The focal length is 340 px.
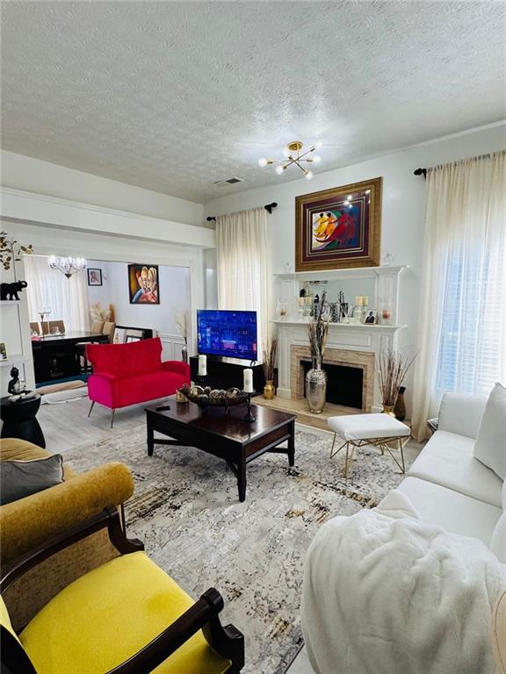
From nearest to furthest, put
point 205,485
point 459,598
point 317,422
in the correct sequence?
point 459,598
point 205,485
point 317,422

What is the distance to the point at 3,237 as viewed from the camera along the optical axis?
355 centimetres

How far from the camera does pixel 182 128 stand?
3.01m

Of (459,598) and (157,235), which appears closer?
(459,598)

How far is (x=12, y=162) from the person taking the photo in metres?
3.50

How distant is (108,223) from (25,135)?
1118mm

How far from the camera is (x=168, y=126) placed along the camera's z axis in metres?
2.97

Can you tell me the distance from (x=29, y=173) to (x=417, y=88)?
3799 mm

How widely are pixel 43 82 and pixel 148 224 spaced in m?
2.15

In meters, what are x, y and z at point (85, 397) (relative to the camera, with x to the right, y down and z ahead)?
(-2.55, 0.93, 5.11)

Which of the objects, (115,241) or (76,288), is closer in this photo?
(115,241)

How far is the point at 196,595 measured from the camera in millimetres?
1688

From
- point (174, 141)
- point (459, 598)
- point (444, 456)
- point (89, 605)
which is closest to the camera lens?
point (459, 598)

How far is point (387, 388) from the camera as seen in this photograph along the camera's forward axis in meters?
3.58

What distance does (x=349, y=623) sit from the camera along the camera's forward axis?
863mm

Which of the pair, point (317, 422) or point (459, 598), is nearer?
point (459, 598)

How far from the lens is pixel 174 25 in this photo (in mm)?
1841

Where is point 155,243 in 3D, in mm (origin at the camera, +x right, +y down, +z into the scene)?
(-1454, -1389, 4977)

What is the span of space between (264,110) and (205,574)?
3255 mm

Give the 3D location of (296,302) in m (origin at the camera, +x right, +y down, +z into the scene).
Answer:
(0.59, -0.47, 4.58)

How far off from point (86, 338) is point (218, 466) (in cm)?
520

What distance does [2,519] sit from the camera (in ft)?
3.75

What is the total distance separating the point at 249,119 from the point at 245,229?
211cm
